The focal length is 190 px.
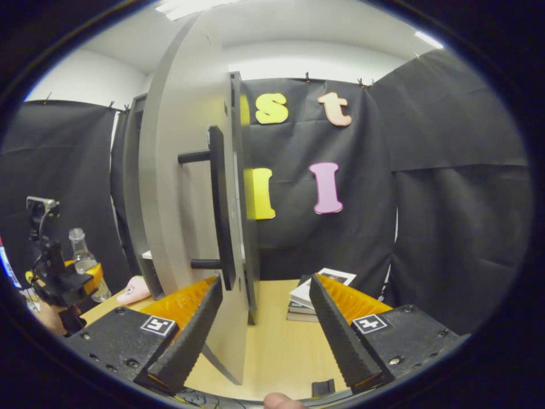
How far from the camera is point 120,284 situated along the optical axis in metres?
0.78

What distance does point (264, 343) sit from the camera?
16.36 inches

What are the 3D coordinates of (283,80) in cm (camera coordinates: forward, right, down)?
(93.6, 9.4, -88.7)

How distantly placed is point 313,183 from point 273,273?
564mm

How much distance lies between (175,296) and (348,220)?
94.1 cm

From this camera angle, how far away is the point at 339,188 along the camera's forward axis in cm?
91.0

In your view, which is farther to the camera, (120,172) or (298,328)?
(120,172)

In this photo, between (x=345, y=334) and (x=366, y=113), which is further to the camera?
(x=366, y=113)

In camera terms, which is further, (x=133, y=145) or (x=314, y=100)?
(x=314, y=100)

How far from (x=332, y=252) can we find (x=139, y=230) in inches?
34.62

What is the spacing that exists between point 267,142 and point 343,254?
779 millimetres

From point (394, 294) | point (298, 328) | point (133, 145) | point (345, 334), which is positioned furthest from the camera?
point (394, 294)

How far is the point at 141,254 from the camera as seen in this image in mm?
393

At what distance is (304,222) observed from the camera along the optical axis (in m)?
0.92

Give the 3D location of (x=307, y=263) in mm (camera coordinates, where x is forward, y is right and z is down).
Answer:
(927, 190, 347)

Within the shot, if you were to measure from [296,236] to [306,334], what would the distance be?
54.8cm

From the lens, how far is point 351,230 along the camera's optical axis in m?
0.92

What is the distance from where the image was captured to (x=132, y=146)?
1.256 ft

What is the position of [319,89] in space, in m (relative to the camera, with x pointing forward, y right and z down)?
(0.910, 0.301, -0.797)

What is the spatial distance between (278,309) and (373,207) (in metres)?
0.74

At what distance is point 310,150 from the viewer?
930 millimetres

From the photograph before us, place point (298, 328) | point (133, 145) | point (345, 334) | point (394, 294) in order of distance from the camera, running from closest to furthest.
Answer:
point (345, 334), point (133, 145), point (298, 328), point (394, 294)

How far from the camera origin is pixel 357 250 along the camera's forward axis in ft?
3.02
